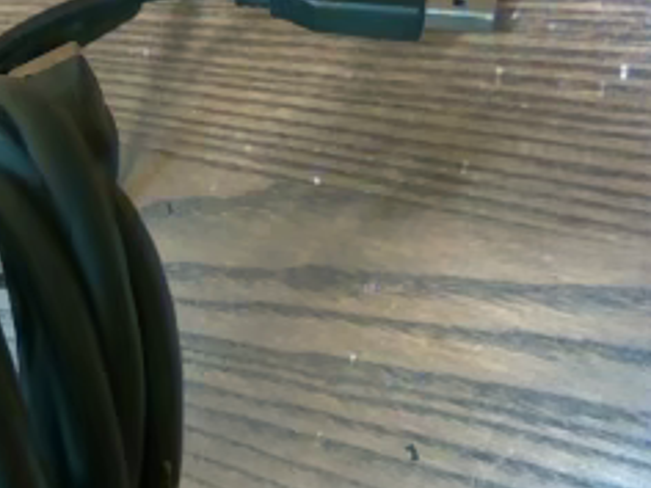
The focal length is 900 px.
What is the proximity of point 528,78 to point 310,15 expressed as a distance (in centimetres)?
4.8

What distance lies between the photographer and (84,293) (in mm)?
89

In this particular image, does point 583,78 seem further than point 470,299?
No

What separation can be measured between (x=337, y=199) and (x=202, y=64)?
0.05m

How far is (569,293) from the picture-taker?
0.596 feet

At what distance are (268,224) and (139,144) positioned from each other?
5.0cm

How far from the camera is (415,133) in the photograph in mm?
195

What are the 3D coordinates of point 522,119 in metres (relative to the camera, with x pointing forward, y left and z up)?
(0.181, -0.035, 0.023)

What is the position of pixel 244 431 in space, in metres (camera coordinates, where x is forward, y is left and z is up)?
(0.239, 0.022, -0.050)

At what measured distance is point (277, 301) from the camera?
22.5cm

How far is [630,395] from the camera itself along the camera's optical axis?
0.584ft

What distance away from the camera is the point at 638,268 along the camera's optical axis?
0.17 m

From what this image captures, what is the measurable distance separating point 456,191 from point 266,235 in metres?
0.05

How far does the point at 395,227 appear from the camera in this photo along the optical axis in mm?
202

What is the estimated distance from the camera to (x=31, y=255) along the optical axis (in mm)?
89

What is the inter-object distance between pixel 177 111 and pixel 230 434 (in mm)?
88

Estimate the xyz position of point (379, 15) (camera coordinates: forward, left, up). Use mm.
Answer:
(189, -10, 46)

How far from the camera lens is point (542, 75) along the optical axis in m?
0.18

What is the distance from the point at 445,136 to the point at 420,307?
37 mm
